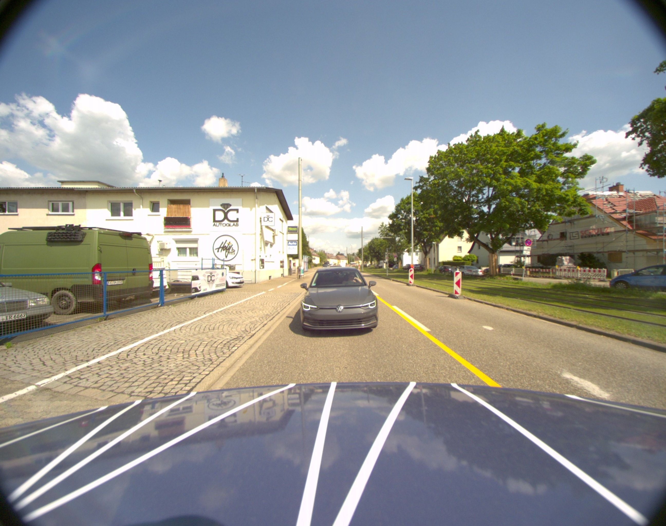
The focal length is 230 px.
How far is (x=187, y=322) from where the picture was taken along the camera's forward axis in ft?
21.4

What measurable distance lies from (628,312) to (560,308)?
67.5 inches

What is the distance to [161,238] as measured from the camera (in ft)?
58.7

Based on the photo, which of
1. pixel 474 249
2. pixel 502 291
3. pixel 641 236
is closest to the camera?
pixel 502 291

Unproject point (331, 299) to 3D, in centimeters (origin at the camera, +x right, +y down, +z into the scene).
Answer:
(-6, 75, 526)

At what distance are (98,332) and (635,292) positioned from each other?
20.1 m

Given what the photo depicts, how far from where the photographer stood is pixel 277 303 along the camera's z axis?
9763mm

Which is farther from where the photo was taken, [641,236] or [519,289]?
[641,236]

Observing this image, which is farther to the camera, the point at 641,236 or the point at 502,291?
the point at 641,236

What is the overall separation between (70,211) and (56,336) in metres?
23.6

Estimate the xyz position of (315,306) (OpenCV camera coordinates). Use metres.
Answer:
(-0.39, 0.86, 5.00)

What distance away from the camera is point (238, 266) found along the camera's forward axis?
17.9m

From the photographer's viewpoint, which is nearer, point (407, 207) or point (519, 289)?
point (519, 289)

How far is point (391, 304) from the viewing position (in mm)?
9095

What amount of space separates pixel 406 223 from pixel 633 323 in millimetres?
33318

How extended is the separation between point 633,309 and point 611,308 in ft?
1.94

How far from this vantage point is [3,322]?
451 centimetres

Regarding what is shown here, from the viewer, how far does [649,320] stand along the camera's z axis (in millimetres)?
6847

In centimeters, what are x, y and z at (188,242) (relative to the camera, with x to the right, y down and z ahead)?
(-1130, -183, 1813)

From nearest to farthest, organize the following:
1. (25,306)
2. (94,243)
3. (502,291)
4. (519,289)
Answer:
(25,306)
(94,243)
(502,291)
(519,289)

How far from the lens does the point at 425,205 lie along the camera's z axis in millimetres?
25346

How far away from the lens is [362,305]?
194 inches

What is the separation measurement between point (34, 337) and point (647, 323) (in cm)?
1526
